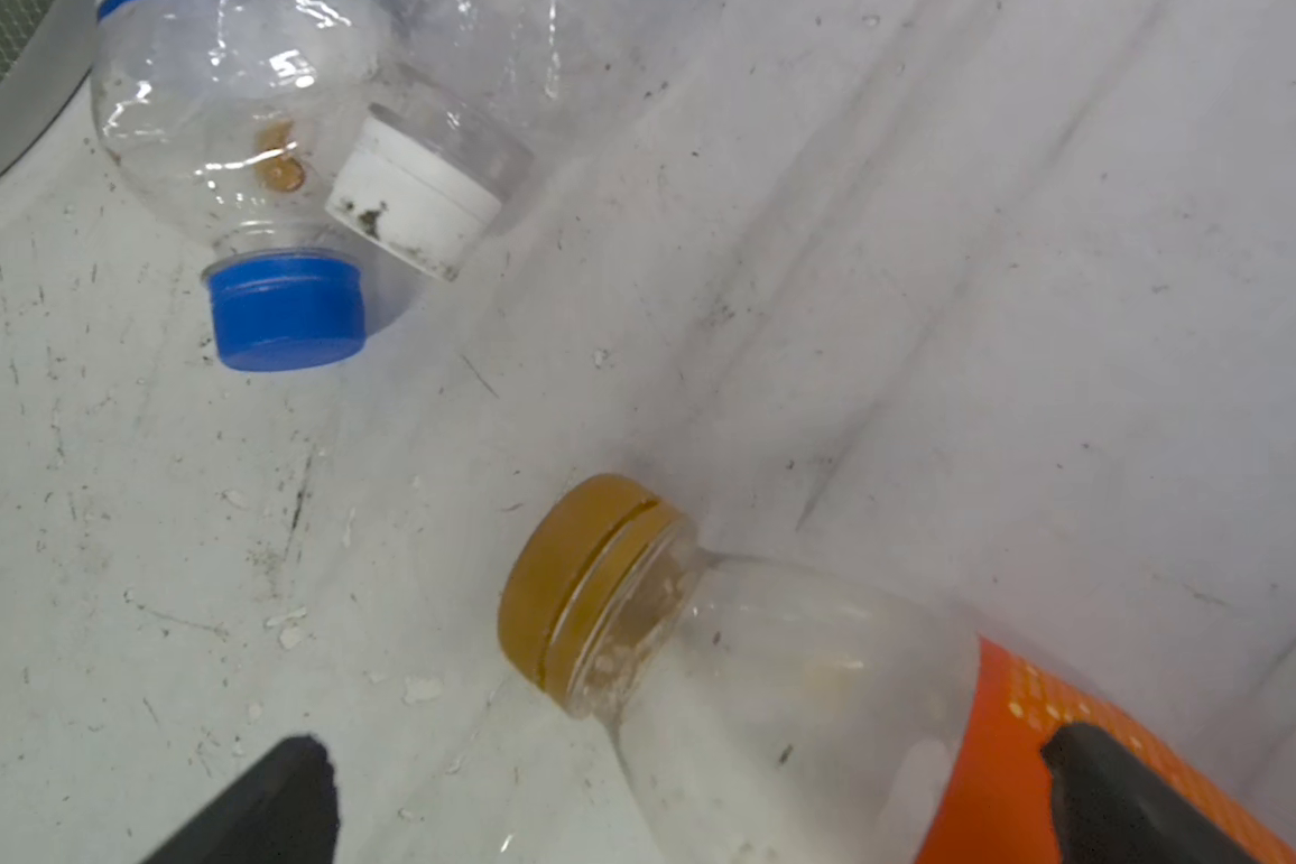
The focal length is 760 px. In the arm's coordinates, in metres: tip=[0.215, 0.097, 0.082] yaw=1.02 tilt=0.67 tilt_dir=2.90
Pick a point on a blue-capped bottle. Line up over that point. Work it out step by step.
Blue-capped bottle: pixel (235, 70)
Spot straight below the gripper: (753, 642)
Gap right in the picture ~ -0.100 m
Gap up in the picture ~ 0.112 m
Picture right, in the arm's axes = (cos(yaw), sin(yaw)) = (cos(1.02), sin(1.02)) = (0.523, 0.852)
Picture up, in the arm's axes = (-sin(yaw), cos(yaw)) = (-0.852, 0.523)
Move = gap right * picture right + gap up * picture up = -0.100 * (0.523, 0.852) + 0.112 * (-0.852, 0.523) = (-0.148, -0.027) m
New position = tip + move = (0.215, 0.097) + (-0.148, -0.027) = (0.067, 0.070) m
Distance to move = sqrt((-0.148)**2 + (-0.027)**2) = 0.150 m
Already lined up (within 0.02 m)? 0.150 >= 0.02, so no
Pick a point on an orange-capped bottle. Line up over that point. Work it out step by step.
Orange-capped bottle: pixel (953, 854)
Spot straight below the gripper: (753, 642)
Gap right in the picture ~ 0.034 m
Gap up in the picture ~ -0.015 m
Picture right, in the arm's axes = (cos(yaw), sin(yaw)) = (cos(1.02), sin(1.02)) = (0.523, 0.852)
Picture up, in the arm's axes = (-sin(yaw), cos(yaw)) = (-0.852, 0.523)
Move = gap right * picture right + gap up * picture up = 0.034 * (0.523, 0.852) + (-0.015) * (-0.852, 0.523) = (0.031, 0.021) m
New position = tip + move = (0.215, 0.097) + (0.031, 0.021) = (0.246, 0.118) m
Distance to move = sqrt(0.031**2 + 0.021**2) = 0.037 m
Already lined up (within 0.02 m)? 0.037 >= 0.02, so no
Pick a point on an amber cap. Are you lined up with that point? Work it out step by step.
Amber cap: pixel (601, 528)
Spot straight below the gripper: (753, 642)
Gap right in the picture ~ -0.022 m
Gap up in the picture ~ 0.025 m
Picture right, in the arm's axes = (cos(yaw), sin(yaw)) = (cos(1.02), sin(1.02)) = (0.523, 0.852)
Picture up, in the arm's axes = (-sin(yaw), cos(yaw)) = (-0.852, 0.523)
Move = gap right * picture right + gap up * picture up = -0.022 * (0.523, 0.852) + 0.025 * (-0.852, 0.523) = (-0.033, -0.006) m
New position = tip + move = (0.215, 0.097) + (-0.033, -0.006) = (0.182, 0.091) m
Distance to move = sqrt((-0.033)**2 + (-0.006)**2) = 0.034 m
Lined up (within 0.02 m)? 0.034 >= 0.02, so no
